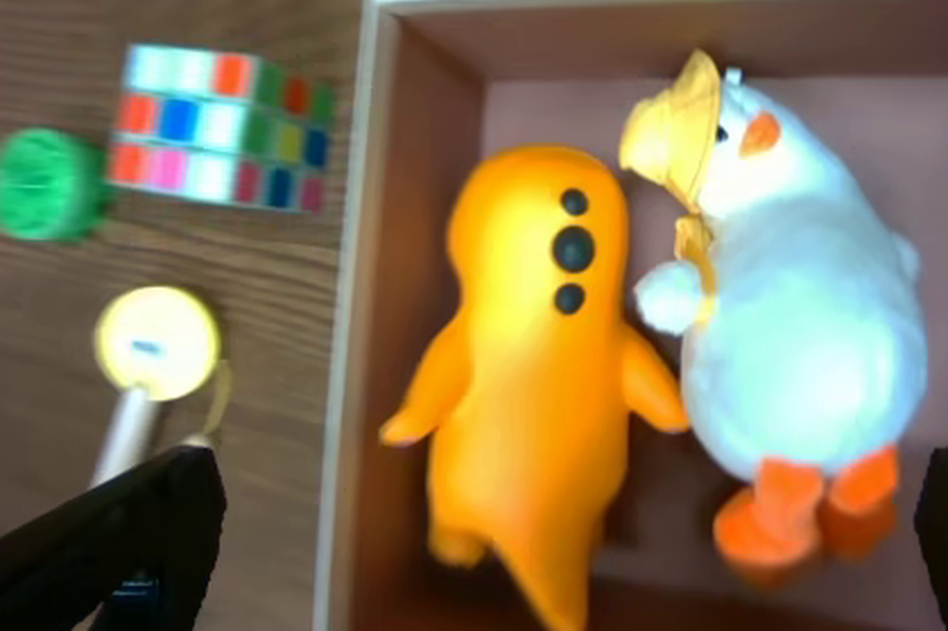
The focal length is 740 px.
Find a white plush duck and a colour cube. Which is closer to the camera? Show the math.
White plush duck: at (783, 295), depth: about 20.1 cm
Colour cube: at (220, 141), depth: about 26.8 cm
Compare the depths: 20.1 < 26.8
Closer to the camera: white plush duck
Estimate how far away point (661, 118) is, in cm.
23.3
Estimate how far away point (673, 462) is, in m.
0.268
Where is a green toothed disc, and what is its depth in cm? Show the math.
Location: (46, 168)
Edge pixels: (44, 130), (44, 238)
Size in the image = 238 - 130 = 108 px
Actual size: about 5.0 cm
Depth = focal length * actual size / size in the image = 740 * 5.0 / 108 = 34.3 cm
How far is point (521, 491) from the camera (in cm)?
22.4
